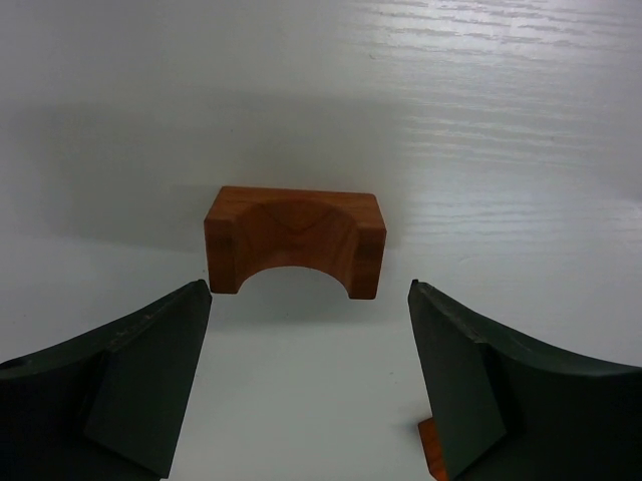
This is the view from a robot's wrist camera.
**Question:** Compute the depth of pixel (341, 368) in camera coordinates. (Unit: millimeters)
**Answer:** 200 millimeters

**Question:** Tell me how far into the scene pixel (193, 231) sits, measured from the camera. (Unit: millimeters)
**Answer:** 158 millimeters

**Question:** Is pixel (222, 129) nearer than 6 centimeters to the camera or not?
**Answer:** no

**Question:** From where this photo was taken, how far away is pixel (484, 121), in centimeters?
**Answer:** 13.8 centimeters

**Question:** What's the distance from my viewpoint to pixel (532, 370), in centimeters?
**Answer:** 6.2 centimeters

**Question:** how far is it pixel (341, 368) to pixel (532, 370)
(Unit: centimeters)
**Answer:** 14.7 centimeters

